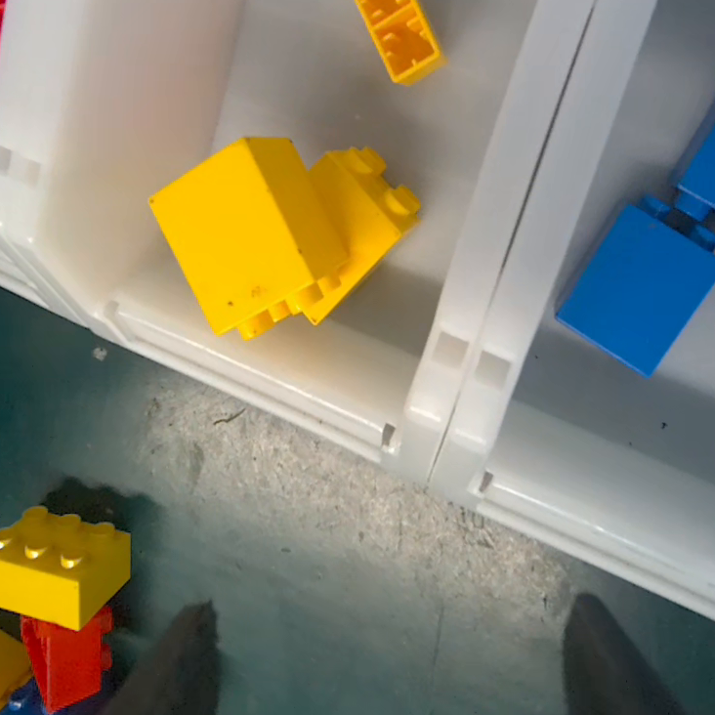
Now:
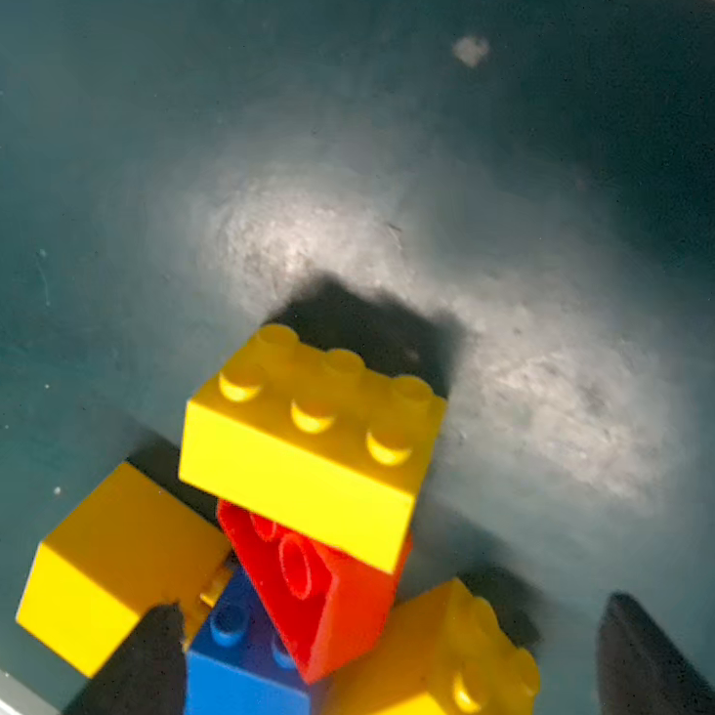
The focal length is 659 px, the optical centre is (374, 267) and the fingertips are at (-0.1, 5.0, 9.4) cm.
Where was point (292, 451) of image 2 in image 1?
[24, 570]
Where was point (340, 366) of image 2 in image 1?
[64, 523]
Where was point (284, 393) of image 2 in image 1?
[24, 540]
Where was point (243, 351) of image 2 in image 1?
[14, 523]
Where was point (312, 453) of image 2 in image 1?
[33, 569]
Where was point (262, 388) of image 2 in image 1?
[13, 539]
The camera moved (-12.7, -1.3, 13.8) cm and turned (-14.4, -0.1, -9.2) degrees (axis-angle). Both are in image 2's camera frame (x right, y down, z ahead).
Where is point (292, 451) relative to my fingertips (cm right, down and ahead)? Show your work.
Match in image 1: (24, 570)
Lens distortion: small
Corrected for the turn = (24, 570) rotated by (14.4, 0.1, 9.2) degrees = (21, 333)
Disparity in x = 21 − 292 = -271 px
Pixels from centre = 21 − 374 = -353 px
Depth = (focal length × move right − pixels from centre × move ahead) ÷ disparity = (659 × (-12.7) − (-353) × 13.8) ÷ (-271) = (-8369.3 − (-4871.4)) ÷ (-271) = -3497.9 ÷ (-271) = 12.9 cm
Right of the camera ≈ -1.6 cm
Down from the camera ≈ 3.4 cm
From the fingertips = (right, down, depth) − fingertips = (-1.6, 3.4, 12.9) − (-0.1, 5.0, 9.4) = (-1.5, -1.6, 3.5) cm
Between the fingers? no
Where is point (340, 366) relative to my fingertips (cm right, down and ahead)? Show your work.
Match in image 1: (64, 523)
Lens distortion: small
Corrected for the turn = (64, 523) rotated by (14.4, 0.1, 9.2) degrees = (60, 298)
Disparity in x = 60 − 340 = -280 px
Pixels from centre = 60 − 374 = -314 px
Depth = (focal length × move right − pixels from centre × move ahead) ÷ disparity = (659 × (-12.7) − (-314) × 13.8) ÷ (-280) = (-8369.3 − (-4333.2)) ÷ (-280) = -4036.1 ÷ (-280) = 14.4 cm
Right of the camera ≈ -0.7 cm
Down from the camera ≈ 2.0 cm
From the fingertips = (right, down, depth) − fingertips = (-0.7, 2.0, 14.4) − (-0.1, 5.0, 9.4) = (-0.6, -3.0, 5.0) cm
Between the fingers? no
